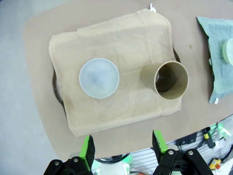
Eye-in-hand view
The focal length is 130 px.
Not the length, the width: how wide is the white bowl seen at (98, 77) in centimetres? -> 12.6 centimetres
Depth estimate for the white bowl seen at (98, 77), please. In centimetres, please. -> 40.7 centimetres
